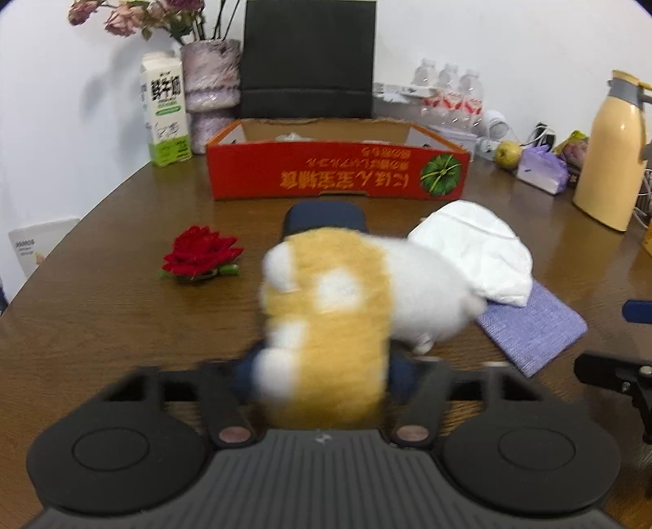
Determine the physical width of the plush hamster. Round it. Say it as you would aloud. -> seven centimetres
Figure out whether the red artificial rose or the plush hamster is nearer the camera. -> the plush hamster
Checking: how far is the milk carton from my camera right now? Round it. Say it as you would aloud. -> forty-one centimetres
